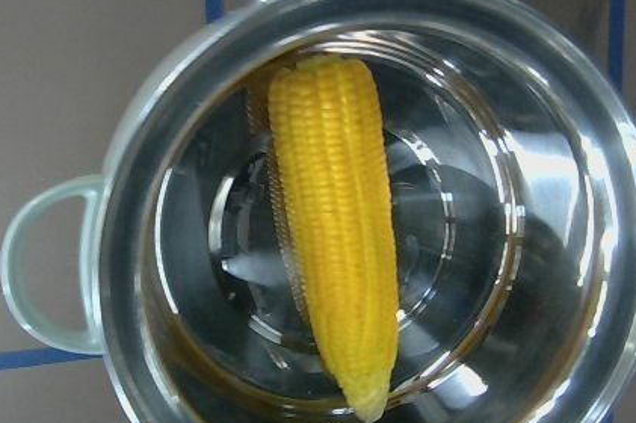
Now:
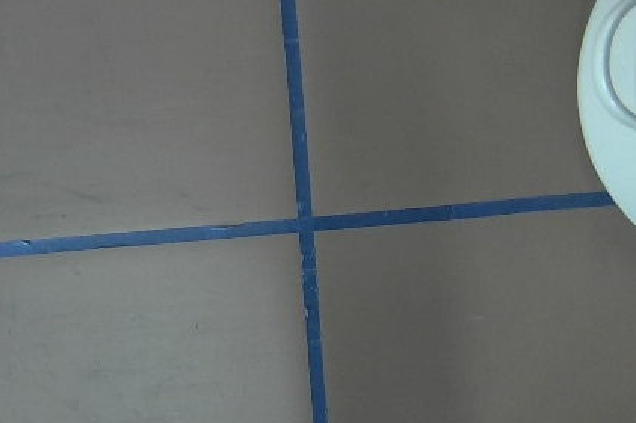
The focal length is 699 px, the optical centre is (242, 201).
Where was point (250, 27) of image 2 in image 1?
out of view
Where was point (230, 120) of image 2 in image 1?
out of view
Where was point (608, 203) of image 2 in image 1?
hidden
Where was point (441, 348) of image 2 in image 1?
out of view
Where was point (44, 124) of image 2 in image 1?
out of view
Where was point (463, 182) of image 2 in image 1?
[0, 328]
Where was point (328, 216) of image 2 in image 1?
out of view
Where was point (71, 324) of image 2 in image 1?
out of view
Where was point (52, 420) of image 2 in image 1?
out of view
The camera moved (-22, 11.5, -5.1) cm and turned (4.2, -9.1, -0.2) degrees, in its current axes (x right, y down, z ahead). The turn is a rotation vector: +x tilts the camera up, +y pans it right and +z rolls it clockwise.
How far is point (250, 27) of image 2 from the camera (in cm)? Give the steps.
In image 1: out of view, so can't triangulate
Depth ≈ 45.8 cm
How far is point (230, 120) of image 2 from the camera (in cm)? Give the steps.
In image 1: out of view, so can't triangulate
Depth ≈ 46.4 cm
